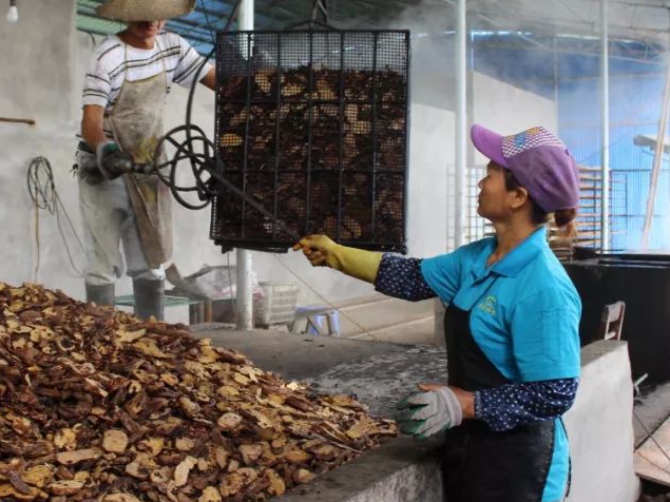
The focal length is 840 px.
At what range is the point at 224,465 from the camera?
2281 mm

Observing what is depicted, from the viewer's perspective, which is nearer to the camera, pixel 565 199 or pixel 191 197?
pixel 565 199

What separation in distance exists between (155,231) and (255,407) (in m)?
1.50

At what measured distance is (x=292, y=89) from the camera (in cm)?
337

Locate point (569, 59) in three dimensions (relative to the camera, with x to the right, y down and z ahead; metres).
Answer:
(6.19, -5.11, 22.94)

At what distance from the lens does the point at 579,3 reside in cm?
1648

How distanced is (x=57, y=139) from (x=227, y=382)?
19.3 feet

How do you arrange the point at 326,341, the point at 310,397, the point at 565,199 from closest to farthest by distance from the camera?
the point at 565,199
the point at 310,397
the point at 326,341

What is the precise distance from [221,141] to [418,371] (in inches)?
53.6

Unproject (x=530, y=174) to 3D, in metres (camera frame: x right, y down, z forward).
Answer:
(0.49, -0.20, 2.21)

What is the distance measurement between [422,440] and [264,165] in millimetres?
1286

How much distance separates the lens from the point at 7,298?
3.01 m

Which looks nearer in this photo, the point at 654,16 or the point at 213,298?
the point at 213,298

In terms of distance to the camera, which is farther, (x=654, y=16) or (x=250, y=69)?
(x=654, y=16)

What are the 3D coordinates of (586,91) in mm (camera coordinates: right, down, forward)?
(6602, -4245, 22908)

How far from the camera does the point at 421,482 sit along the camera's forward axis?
2.46 meters

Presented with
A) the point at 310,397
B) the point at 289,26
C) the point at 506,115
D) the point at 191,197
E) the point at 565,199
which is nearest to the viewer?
the point at 565,199

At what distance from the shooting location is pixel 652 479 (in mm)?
4638

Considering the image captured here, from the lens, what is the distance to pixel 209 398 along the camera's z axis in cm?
265

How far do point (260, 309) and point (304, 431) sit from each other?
5.76 m

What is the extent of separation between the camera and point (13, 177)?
7.55 m

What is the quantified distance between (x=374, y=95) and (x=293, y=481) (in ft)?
5.54

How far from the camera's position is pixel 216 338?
4.48 m
